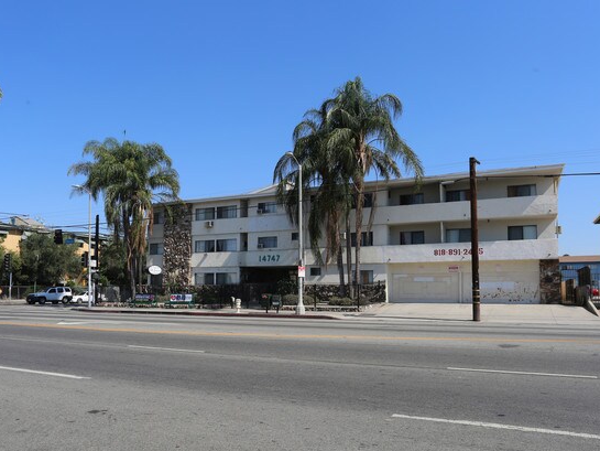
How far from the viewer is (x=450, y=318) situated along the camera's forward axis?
26757 mm

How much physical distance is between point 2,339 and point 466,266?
96.2ft

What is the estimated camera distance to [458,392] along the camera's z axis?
7.80 meters

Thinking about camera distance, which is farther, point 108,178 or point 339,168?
point 108,178

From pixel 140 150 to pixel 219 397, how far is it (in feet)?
129

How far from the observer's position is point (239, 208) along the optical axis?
45.6m

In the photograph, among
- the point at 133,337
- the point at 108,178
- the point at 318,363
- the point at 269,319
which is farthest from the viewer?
the point at 108,178

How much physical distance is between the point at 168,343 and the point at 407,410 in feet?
29.4

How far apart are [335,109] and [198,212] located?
1803 cm

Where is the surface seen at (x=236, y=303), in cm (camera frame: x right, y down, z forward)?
(-408, 499, 3553)

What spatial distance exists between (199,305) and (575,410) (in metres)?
33.8

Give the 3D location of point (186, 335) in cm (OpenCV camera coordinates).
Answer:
(-333, 323, 1631)

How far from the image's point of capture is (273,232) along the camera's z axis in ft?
144

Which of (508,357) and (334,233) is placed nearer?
(508,357)

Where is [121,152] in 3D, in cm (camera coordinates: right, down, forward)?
(-1421, -579, 4430)

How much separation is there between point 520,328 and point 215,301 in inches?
1050

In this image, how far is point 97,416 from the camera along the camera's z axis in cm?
680

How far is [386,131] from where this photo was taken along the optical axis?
34.5m

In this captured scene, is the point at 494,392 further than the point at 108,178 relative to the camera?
No

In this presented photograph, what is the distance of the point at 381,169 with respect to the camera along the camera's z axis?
120 feet

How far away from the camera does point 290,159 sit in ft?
120

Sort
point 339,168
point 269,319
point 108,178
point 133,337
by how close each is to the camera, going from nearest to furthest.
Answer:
point 133,337
point 269,319
point 339,168
point 108,178

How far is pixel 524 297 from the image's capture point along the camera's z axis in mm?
36046
